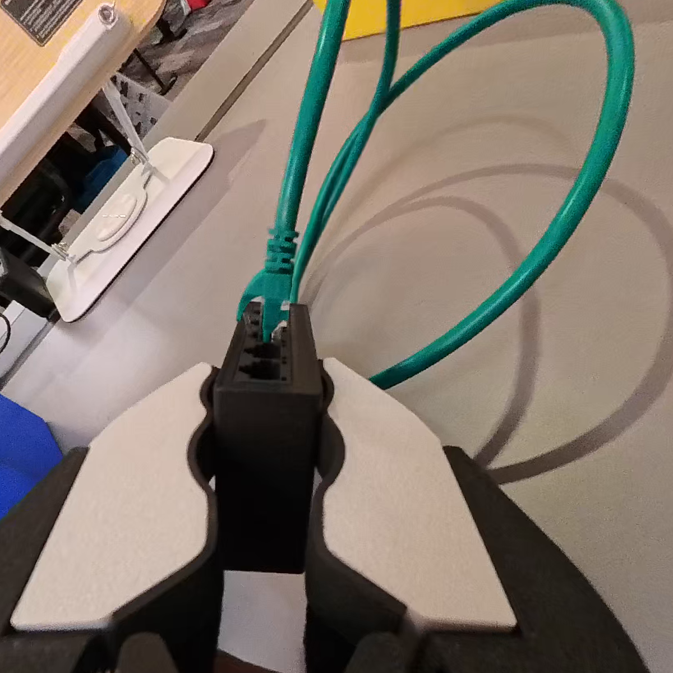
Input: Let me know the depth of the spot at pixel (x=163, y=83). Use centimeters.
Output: About 340.5 centimeters.
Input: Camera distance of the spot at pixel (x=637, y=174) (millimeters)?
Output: About 214 millimeters.
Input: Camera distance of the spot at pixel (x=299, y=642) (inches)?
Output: About 6.2 inches.
